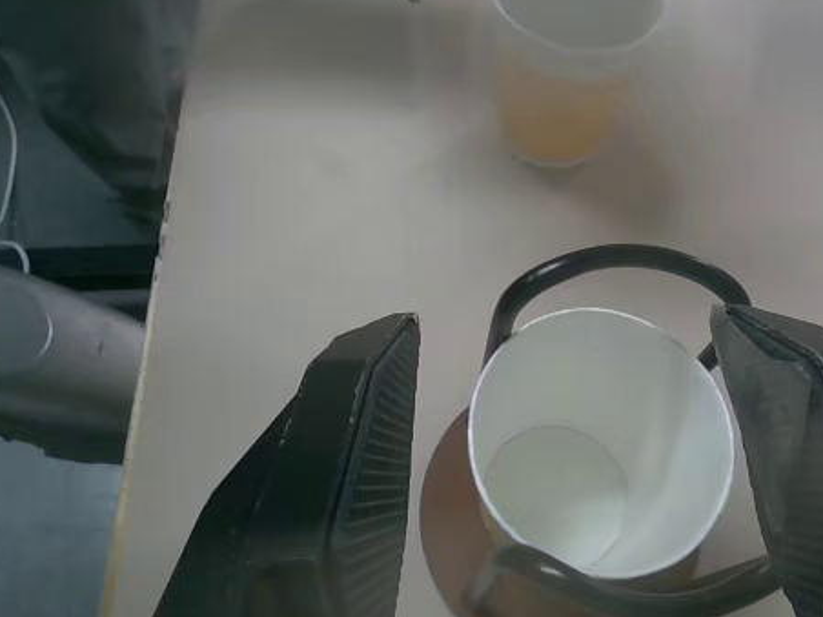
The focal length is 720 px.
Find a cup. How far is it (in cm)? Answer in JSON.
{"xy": [574, 28], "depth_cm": 30.6}
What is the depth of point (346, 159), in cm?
34.3
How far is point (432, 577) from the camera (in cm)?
25.1
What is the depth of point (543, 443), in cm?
27.8
